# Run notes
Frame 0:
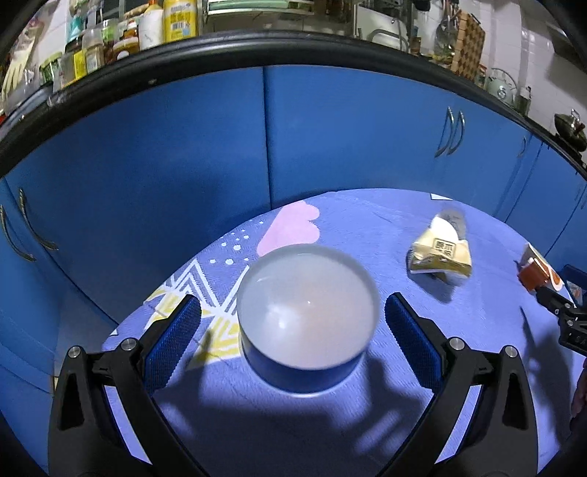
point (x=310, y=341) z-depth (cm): 8.8
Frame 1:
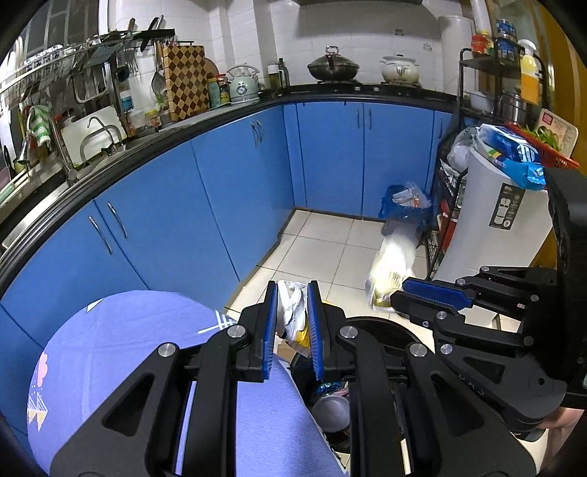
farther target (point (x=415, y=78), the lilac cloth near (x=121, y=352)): point (x=415, y=78)
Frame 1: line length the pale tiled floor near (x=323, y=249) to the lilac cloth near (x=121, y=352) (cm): 110.2
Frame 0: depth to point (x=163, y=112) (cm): 16.8
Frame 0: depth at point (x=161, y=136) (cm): 18.3
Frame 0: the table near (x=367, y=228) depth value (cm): 21.2
